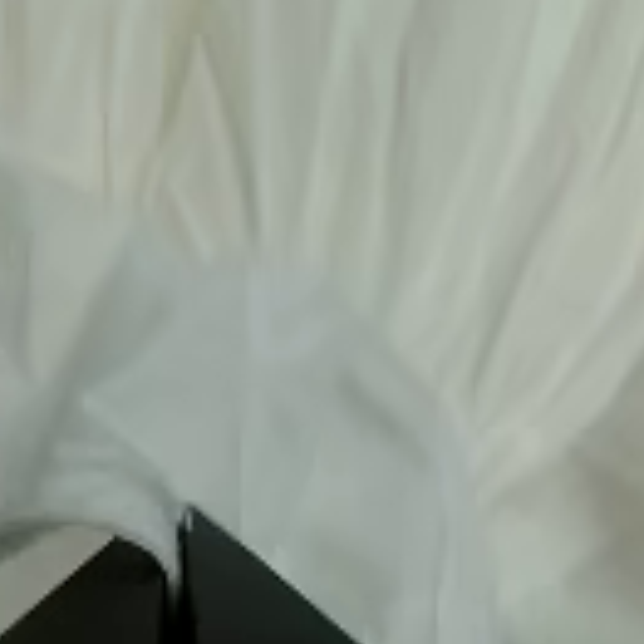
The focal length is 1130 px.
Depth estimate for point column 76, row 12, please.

29.5 centimetres

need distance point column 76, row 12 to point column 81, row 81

1.8 centimetres

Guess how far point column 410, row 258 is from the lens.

30.0 centimetres

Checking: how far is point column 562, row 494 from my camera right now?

31.2 centimetres

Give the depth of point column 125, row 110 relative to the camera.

29.6 centimetres

